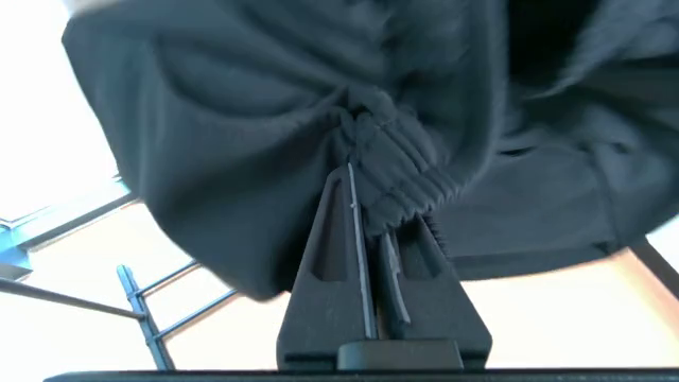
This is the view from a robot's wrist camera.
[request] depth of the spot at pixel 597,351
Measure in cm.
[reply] 125.0 cm
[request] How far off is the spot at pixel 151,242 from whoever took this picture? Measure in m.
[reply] 1.232 m
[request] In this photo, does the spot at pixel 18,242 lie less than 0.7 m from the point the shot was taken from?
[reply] nope
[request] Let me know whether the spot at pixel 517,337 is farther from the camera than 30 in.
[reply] yep
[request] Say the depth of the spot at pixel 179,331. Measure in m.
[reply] 1.130 m
